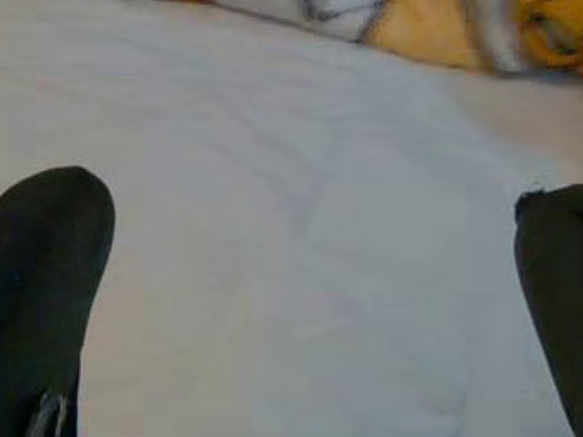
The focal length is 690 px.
What's the as-the-crow-flies distance from the surface at (265,152) to the surface at (322,151)? In cm, please.
approx. 3.2 centimeters

the depth at the surface at (518,172)? In cm, please.
approx. 37.0 centimeters

Compare the depth of the surface at (265,152) and the surface at (100,221); which is closer to the camera?
the surface at (100,221)

which is deeper the surface at (66,189) or the surface at (219,129)
the surface at (219,129)

